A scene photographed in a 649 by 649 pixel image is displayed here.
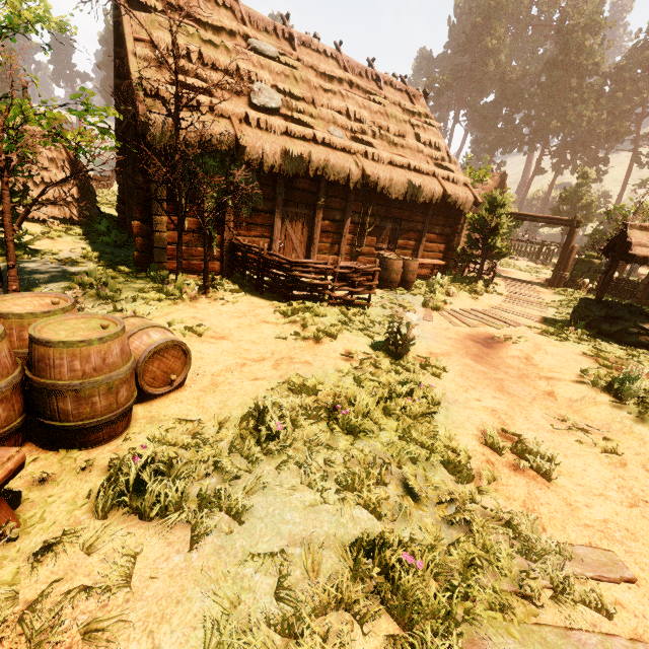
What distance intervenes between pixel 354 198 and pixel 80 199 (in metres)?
9.31

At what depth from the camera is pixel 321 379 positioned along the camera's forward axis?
170 inches

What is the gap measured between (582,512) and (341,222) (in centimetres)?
958

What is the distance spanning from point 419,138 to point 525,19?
72545 mm

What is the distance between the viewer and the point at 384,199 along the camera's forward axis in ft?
37.8

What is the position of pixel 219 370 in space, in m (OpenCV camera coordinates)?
(-1.42, 0.63, 4.40)

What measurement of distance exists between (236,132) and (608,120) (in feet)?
201

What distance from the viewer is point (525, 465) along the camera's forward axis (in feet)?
11.1

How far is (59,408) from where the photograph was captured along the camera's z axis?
2531mm

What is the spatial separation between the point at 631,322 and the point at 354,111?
1051 cm

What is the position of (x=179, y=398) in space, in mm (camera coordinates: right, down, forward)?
(-1617, 823, 3631)

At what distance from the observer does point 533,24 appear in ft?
192

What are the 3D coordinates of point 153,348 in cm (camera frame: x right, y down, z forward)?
(-173, 24, 329)

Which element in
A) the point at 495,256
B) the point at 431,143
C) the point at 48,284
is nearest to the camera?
the point at 48,284

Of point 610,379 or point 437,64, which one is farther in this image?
point 437,64

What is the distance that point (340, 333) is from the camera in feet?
18.6

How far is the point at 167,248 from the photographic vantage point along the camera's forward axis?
8.30 m

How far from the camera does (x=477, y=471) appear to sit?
131 inches

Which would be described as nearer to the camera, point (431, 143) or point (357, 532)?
point (357, 532)

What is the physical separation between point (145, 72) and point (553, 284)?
63.3 ft

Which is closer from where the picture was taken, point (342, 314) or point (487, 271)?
point (342, 314)

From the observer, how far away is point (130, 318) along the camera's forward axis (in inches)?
144

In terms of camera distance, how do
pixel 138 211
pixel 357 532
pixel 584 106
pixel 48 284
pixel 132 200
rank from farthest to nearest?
pixel 584 106 → pixel 132 200 → pixel 138 211 → pixel 48 284 → pixel 357 532
